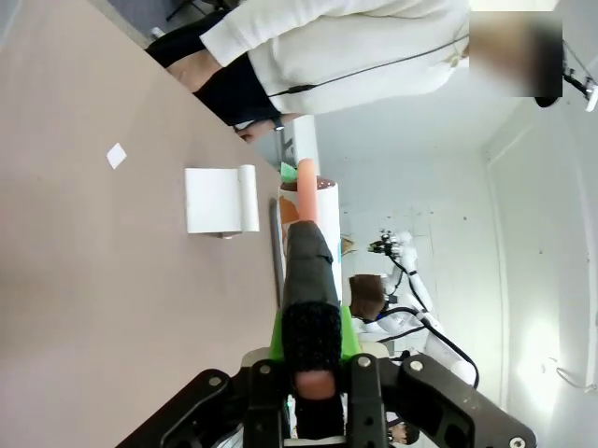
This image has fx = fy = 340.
The point at x=320, y=369 vs the roller at x=308, y=253, which is nearer the lens? Return JSON.

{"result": "point at x=320, y=369"}

Please tell me the depth of the point at x=568, y=289 as seen from the camera. (in mm) Return JSON.

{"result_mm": 2142}

Are the camera and the point at x=174, y=131 separated by more than 260 mm? Return JSON.

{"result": true}

Find the distance between the point at x=163, y=70 and the camera. (in mm) Return JSON.

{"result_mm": 439}

